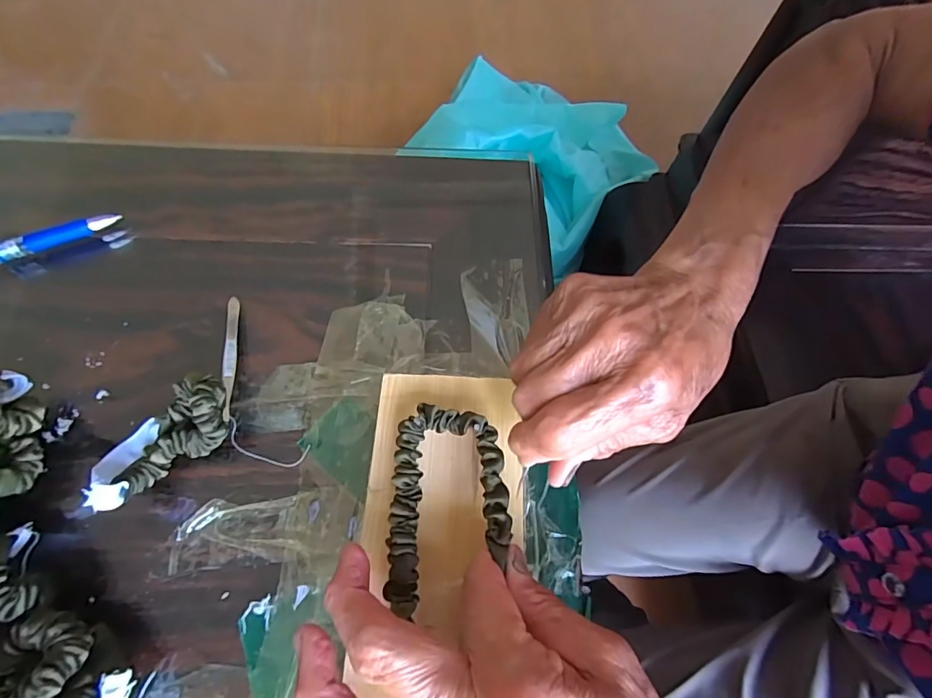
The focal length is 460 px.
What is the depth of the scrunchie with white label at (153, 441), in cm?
24.3
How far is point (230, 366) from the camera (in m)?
0.270
